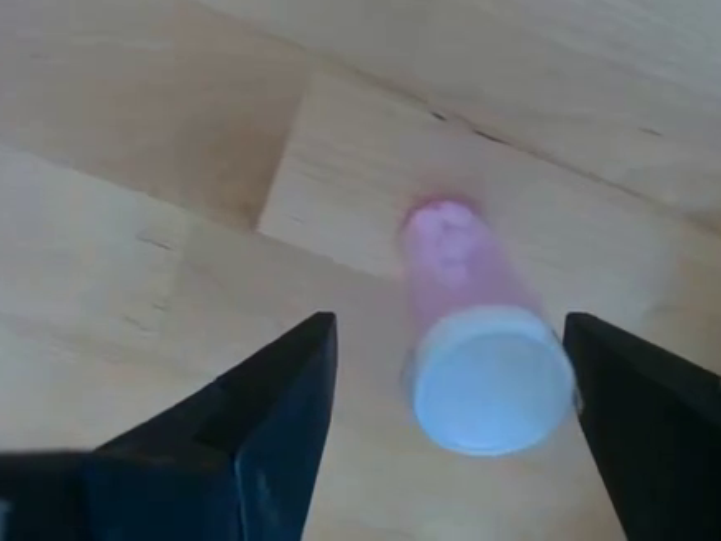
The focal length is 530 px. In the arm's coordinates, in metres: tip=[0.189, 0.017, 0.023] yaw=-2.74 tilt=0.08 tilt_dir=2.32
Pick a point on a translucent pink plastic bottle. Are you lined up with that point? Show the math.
Translucent pink plastic bottle: pixel (454, 269)
Where the gripper would land: (462, 329)
Gap right in the picture ≈ -0.002 m
Gap up in the picture ≈ 0.012 m
Picture right, in the arm's axes = (cos(yaw), sin(yaw)) = (cos(-2.74), sin(-2.74)) = (-0.920, -0.391)
Picture up, in the arm's axes = (-sin(yaw), cos(yaw)) = (0.391, -0.920)
Move = gap right · picture right + gap up · picture up = -0.002 · (-0.920, -0.391) + 0.012 · (0.391, -0.920) = (0.007, -0.010) m
Goal = tip + move = (0.189, 0.017) + (0.007, -0.010) = (0.196, 0.007) m
Distance to move = √(0.007² + (-0.010)²) = 0.012 m
Lined up (within 0.02 m)? 0.012 < 0.02, so yes
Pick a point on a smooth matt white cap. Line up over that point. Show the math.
Smooth matt white cap: pixel (494, 380)
Where the gripper would land: (462, 329)
Gap right in the picture ≈ 0.001 m
Gap up in the picture ≈ 0.008 m (as if seen from straight overhead; perspective puts the point's pixel below the landing spot)
Picture right, in the arm's axes = (cos(yaw), sin(yaw)) = (cos(-2.74), sin(-2.74)) = (-0.920, -0.391)
Picture up, in the arm's axes = (-sin(yaw), cos(yaw)) = (0.391, -0.920)
Move = gap right · picture right + gap up · picture up = 0.001 · (-0.920, -0.391) + 0.008 · (0.391, -0.920) = (0.002, -0.008) m
Goal = tip + move = (0.189, 0.017) + (0.002, -0.008) = (0.191, 0.009) m
Distance to move = √(0.002² + (-0.008)²) = 0.008 m
Lined up already (within 0.02 m)? 0.008 < 0.02, so yes
